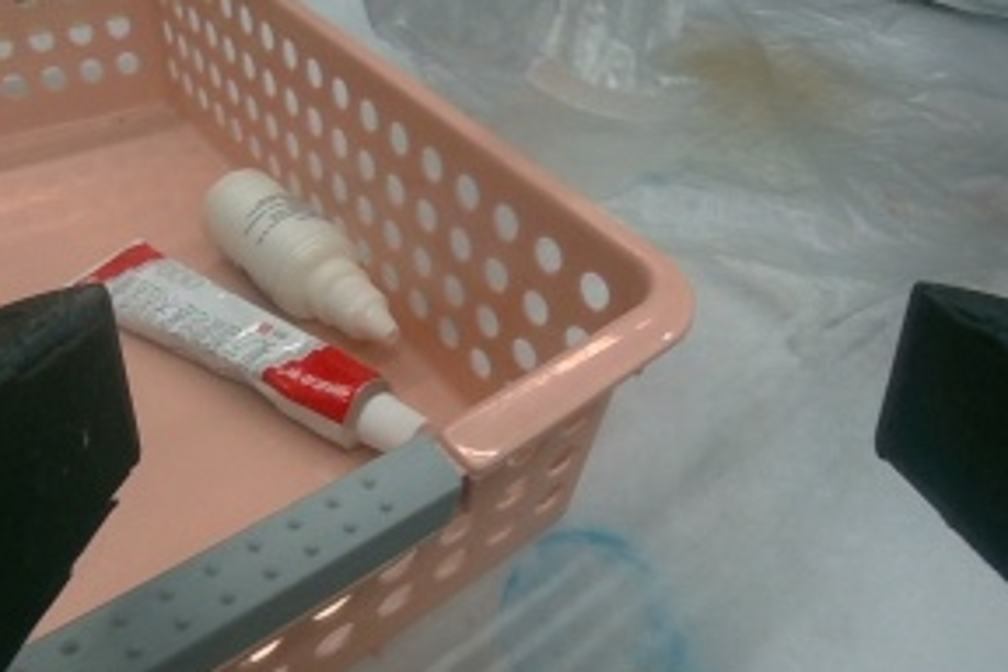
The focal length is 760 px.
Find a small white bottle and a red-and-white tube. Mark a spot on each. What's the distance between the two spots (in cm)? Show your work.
Small white bottle: at (271, 232), depth ≈ 23.4 cm
Red-and-white tube: at (176, 309), depth ≈ 23.0 cm
Offset in the image plane ≈ 3.7 cm
Depth offset = 23.4 − 23.0 = 0.4 cm
Distance = √(offset in the image plane² + depth offset²) = √(3.7² + 0.4²) = 3.7 cm
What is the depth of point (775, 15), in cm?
47.2
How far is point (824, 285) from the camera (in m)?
0.29
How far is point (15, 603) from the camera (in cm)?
6.4
